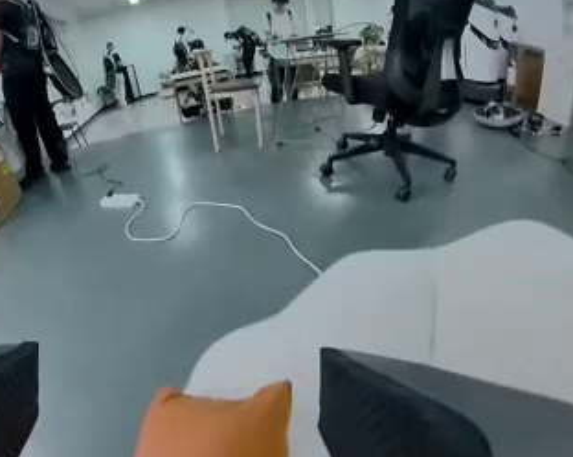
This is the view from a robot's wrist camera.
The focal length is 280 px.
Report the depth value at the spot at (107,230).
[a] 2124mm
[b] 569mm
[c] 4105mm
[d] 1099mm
d
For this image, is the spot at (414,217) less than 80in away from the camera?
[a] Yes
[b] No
a
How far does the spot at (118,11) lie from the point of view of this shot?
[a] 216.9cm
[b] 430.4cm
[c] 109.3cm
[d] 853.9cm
b
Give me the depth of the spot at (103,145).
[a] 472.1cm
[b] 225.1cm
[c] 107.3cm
b
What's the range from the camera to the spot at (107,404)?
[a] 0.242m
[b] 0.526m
b
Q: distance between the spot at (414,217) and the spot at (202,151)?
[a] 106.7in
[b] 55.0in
b
